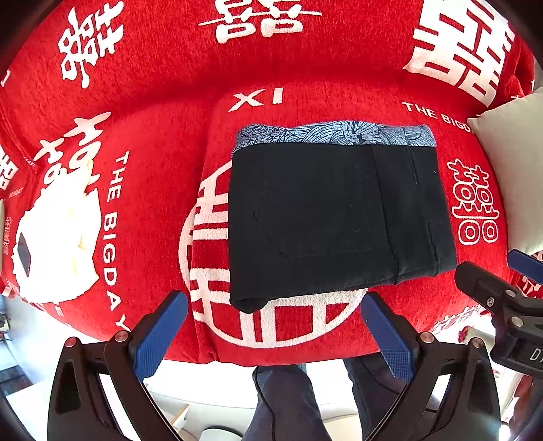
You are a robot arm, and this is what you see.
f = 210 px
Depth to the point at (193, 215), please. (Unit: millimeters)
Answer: 319
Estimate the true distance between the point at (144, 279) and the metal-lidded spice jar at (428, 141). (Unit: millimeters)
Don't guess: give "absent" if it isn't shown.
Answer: absent
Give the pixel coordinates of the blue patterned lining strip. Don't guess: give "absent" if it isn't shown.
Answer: (332, 134)
